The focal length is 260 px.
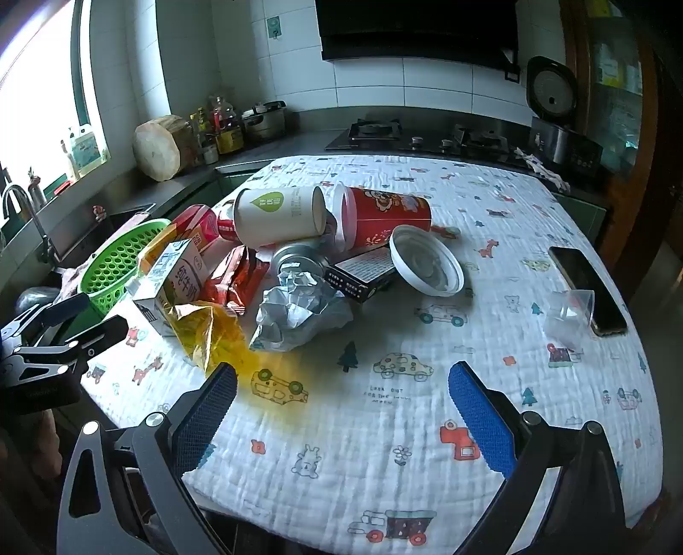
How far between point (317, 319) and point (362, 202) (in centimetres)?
14.8

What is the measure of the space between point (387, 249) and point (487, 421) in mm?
249

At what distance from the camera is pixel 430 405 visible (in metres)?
0.186

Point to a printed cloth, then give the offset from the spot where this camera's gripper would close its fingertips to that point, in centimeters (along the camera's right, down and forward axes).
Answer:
[384, 448], offset (3.1, 7.9, 3.7)

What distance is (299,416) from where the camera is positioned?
0.191 meters

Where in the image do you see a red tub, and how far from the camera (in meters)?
[384,217], 0.291 meters

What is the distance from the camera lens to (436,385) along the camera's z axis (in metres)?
0.198

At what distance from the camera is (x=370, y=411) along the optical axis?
0.190 metres

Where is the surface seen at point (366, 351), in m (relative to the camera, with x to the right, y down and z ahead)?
(0.023, 0.054, 0.230)

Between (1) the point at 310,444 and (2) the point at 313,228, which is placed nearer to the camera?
(1) the point at 310,444

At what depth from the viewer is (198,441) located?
70 millimetres

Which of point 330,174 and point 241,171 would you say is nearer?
point 330,174

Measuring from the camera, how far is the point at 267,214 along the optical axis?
0.245 m

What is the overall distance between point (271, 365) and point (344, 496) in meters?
0.132

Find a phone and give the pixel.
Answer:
(602, 299)

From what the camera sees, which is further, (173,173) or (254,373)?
(173,173)

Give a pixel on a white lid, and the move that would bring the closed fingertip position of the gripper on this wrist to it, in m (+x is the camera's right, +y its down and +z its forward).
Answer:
(427, 260), offset (0.095, -0.071, 0.153)

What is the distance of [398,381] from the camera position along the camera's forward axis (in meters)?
0.206

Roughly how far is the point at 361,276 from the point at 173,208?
795 mm

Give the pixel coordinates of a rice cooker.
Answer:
[555,128]

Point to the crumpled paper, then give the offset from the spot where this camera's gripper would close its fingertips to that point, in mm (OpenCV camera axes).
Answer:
[299,311], offset (-34, -20, 79)

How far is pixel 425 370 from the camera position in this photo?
0.689 feet

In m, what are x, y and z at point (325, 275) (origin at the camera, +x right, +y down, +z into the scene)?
(-0.014, -0.014, 0.239)
